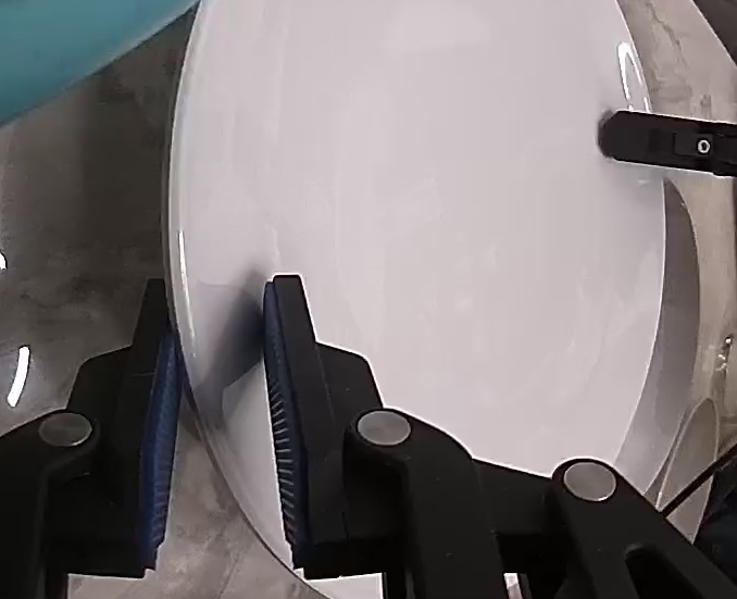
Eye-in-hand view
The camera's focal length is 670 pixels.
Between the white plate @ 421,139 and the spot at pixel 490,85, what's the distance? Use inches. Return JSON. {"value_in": 1.5}
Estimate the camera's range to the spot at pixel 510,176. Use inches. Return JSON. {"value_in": 8.0}
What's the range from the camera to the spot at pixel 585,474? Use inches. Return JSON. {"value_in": 3.1}
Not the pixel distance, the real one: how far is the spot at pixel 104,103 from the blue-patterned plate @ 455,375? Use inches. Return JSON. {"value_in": null}
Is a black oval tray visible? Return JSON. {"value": false}
